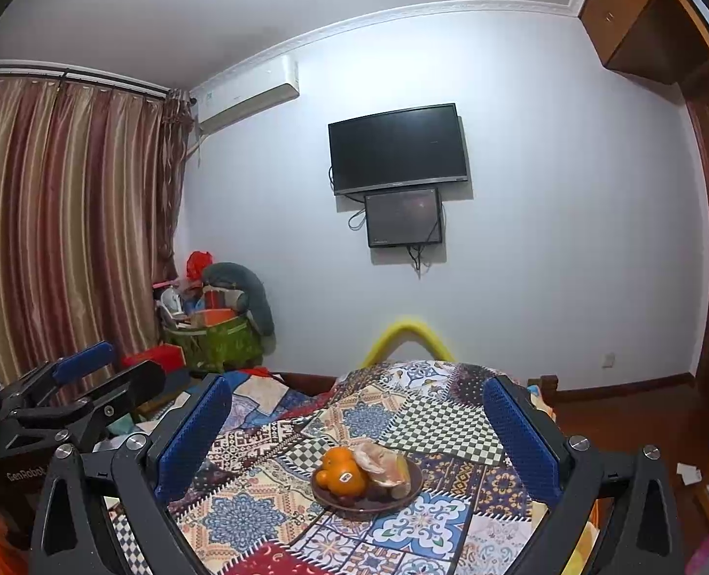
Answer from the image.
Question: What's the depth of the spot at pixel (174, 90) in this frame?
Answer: About 1742 millimeters.

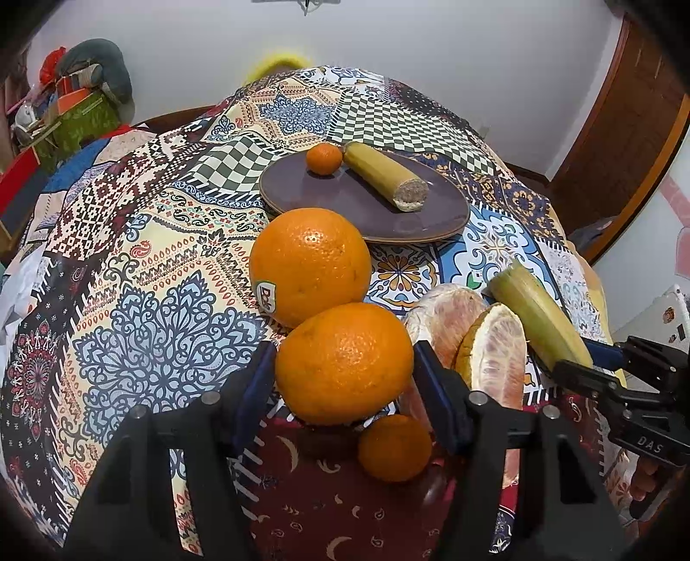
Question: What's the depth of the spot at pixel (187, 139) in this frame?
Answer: About 261 millimeters.

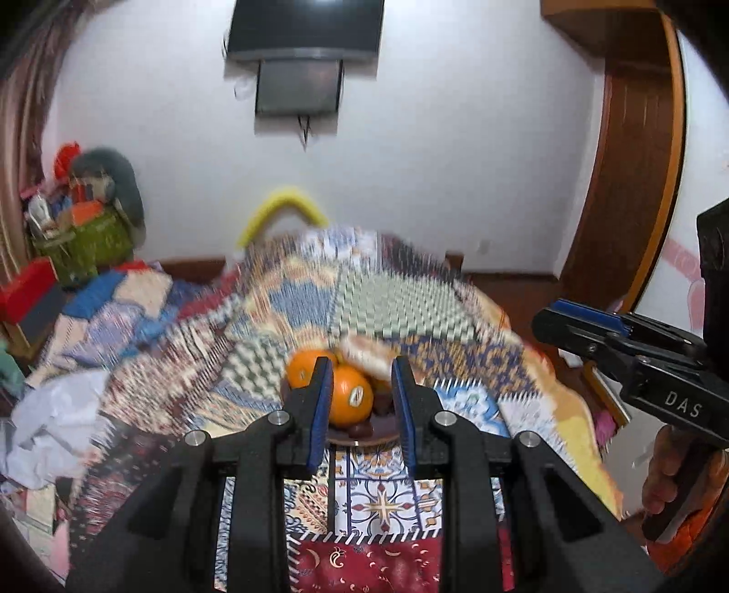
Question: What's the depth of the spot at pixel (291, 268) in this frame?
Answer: About 559 millimeters.

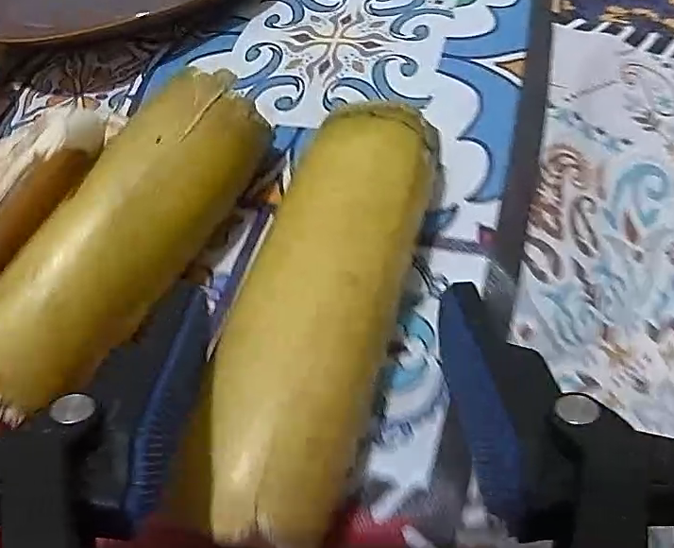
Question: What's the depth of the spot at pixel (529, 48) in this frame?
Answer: About 179 millimeters.

